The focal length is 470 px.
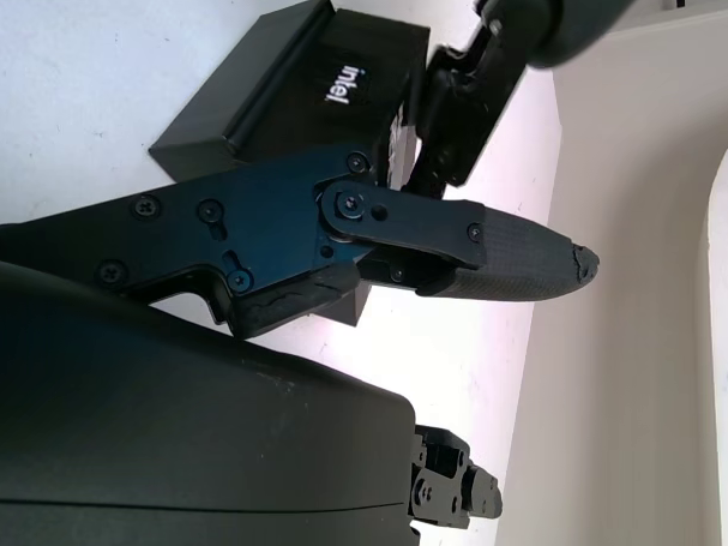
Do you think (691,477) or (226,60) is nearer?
(226,60)

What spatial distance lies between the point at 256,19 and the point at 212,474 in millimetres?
208

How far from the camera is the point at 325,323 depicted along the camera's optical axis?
0.263 meters

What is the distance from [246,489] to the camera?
67 millimetres

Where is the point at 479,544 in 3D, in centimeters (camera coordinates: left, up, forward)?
(-12.3, -29.0, 49.3)

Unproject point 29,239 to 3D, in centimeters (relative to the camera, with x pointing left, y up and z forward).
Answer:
(4.7, 0.5, 6.8)

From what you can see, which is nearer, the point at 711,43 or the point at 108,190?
the point at 108,190

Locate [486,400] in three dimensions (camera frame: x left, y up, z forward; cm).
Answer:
(-13.2, -13.7, 50.2)

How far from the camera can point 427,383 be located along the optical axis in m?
0.377

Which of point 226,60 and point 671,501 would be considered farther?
point 671,501

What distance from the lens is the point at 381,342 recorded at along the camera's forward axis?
0.314 meters

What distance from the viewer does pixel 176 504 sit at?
0.059 meters

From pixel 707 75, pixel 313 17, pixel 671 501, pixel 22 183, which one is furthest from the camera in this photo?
pixel 707 75

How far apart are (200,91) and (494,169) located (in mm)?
387

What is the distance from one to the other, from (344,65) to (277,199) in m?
0.116

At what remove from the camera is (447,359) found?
1.345 feet

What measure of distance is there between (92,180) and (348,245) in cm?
11.1

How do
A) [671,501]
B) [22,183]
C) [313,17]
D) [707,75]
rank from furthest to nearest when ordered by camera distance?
[707,75] → [671,501] → [313,17] → [22,183]

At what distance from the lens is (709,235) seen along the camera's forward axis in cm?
60.8

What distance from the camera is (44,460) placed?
4.9cm

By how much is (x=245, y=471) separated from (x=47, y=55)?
0.143 metres

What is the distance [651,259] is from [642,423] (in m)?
0.253

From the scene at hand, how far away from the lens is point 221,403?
65mm
